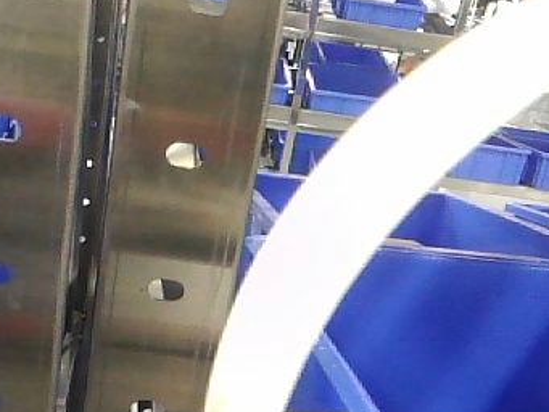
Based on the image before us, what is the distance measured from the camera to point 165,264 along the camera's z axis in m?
0.274

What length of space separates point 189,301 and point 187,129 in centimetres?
6.4

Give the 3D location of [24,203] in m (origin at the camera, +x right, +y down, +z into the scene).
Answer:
(-0.079, -0.001, 0.248)

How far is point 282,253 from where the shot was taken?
103mm

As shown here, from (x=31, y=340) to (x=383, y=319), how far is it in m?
0.463

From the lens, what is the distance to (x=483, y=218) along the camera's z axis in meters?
0.999

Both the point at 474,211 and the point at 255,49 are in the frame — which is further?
the point at 474,211

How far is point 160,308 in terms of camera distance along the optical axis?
11.02 inches

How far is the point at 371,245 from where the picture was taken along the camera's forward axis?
0.100 m

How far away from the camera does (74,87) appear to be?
23.3 cm

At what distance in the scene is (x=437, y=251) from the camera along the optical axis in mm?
689

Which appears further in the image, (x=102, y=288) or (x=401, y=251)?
(x=401, y=251)

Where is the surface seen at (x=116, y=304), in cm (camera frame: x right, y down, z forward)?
(-5.5, 3.5, 27.6)

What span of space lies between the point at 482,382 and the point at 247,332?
0.646 metres

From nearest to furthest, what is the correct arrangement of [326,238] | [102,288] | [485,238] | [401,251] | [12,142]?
[326,238] < [12,142] < [102,288] < [401,251] < [485,238]

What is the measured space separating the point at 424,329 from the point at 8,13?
1.725 ft

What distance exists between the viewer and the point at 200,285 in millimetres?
282

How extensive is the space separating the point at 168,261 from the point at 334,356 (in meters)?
0.116

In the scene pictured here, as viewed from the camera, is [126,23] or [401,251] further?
[401,251]

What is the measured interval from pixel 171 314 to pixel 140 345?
1.6 cm

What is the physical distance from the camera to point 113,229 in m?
0.270

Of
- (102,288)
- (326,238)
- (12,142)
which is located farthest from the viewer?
(102,288)

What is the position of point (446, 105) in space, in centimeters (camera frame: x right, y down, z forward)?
(2.0, -1.2, 9.8)
